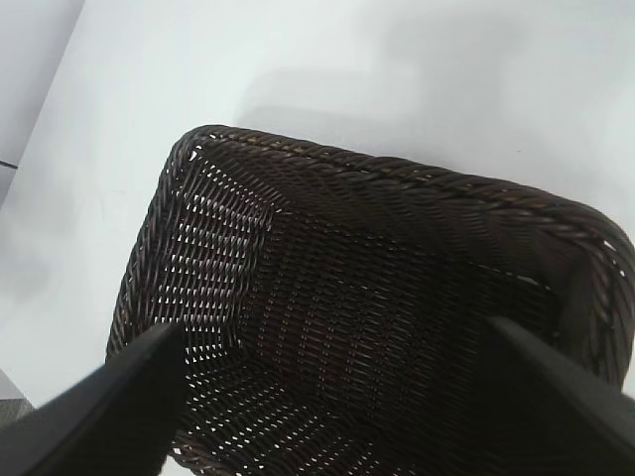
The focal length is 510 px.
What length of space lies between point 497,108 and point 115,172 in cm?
32.3

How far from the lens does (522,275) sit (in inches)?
10.01

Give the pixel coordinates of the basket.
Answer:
(397,189)

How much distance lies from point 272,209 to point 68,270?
8.75 inches

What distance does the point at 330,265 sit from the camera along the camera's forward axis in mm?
318

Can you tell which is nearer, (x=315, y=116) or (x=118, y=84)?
(x=315, y=116)

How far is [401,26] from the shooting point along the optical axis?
34.0 cm

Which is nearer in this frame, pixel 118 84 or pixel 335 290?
pixel 335 290

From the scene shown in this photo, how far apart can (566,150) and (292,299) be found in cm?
17.9

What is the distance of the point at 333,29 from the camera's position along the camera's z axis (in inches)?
14.48

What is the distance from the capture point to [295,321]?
31.9cm

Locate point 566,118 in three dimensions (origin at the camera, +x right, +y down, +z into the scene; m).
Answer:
(0.131, -0.058, 0.274)

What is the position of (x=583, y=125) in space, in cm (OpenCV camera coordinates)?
(13.8, -5.3, 26.9)

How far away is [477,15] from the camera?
1.034ft

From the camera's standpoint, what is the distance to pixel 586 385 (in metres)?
0.09

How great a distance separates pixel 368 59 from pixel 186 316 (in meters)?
0.20

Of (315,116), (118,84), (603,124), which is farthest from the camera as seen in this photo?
(118,84)

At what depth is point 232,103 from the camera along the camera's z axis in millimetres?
398
